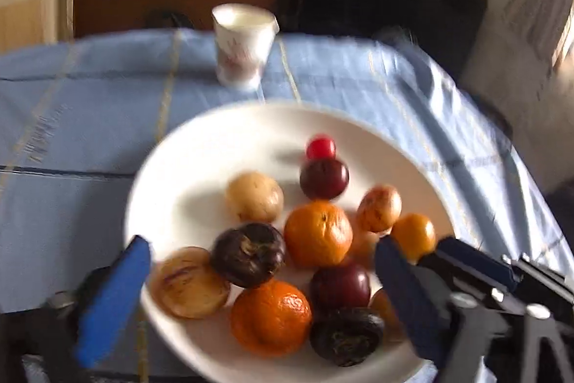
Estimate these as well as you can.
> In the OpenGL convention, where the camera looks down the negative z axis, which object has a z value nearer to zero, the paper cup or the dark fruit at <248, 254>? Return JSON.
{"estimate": "the dark fruit"}
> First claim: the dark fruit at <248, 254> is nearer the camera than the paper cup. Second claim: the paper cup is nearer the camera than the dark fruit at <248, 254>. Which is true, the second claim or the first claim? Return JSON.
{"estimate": "the first claim"}
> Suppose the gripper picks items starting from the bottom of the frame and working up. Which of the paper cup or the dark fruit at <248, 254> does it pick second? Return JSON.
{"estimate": "the paper cup"}
